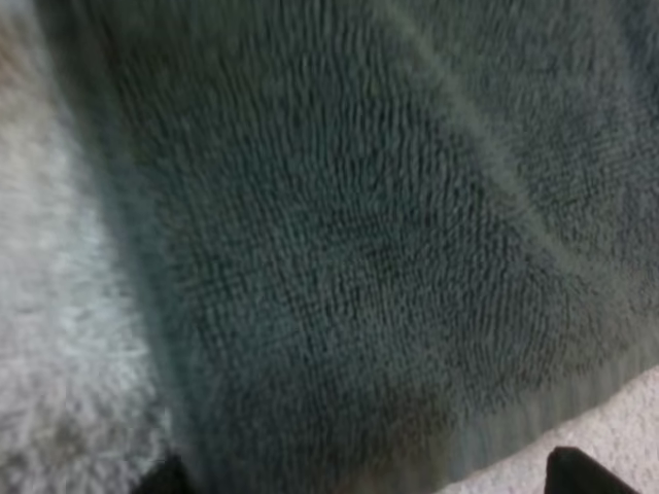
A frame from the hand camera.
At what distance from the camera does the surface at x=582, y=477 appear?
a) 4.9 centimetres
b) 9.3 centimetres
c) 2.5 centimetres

b)

